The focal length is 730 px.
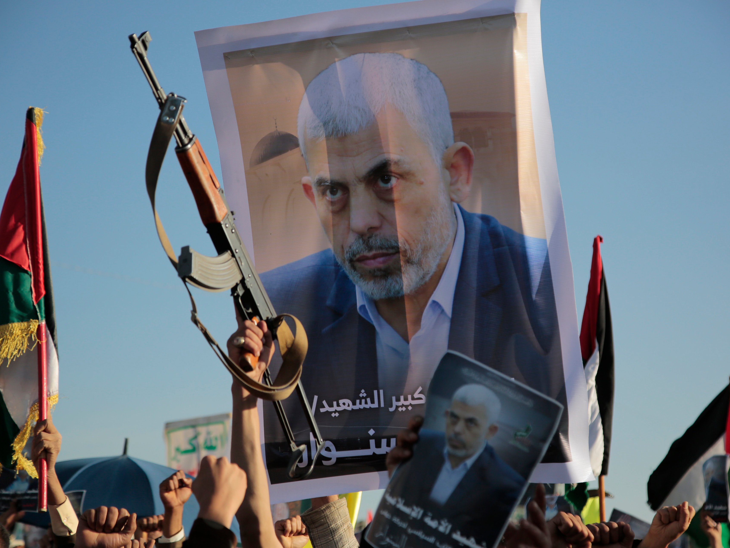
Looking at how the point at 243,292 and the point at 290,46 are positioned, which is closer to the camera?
the point at 243,292

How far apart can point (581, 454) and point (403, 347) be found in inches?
54.8

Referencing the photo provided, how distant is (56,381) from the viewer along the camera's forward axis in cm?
498

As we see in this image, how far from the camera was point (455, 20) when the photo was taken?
5264mm

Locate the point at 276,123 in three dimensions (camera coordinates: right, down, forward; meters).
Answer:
(-0.65, -1.11, 5.38)

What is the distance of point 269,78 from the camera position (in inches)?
212

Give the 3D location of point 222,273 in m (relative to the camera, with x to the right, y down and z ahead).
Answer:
(-0.61, 0.00, 3.15)

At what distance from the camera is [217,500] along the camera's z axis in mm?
2227

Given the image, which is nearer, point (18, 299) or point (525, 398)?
point (525, 398)

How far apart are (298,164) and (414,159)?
33.7 inches

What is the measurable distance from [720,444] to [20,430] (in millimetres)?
6959

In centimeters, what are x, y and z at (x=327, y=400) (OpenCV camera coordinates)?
(-26, 88, 508)

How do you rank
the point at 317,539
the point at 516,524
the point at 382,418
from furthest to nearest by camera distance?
the point at 382,418 → the point at 317,539 → the point at 516,524

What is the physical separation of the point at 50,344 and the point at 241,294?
2301 mm

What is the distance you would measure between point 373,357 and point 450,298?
0.69 metres

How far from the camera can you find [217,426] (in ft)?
68.9

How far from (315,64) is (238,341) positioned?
10.4ft

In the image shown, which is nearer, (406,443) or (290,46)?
(406,443)

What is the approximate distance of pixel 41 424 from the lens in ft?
14.3

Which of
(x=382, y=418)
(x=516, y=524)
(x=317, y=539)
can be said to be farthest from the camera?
(x=382, y=418)

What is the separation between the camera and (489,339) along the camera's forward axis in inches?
201

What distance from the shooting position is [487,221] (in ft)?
17.2

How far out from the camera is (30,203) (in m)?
5.11
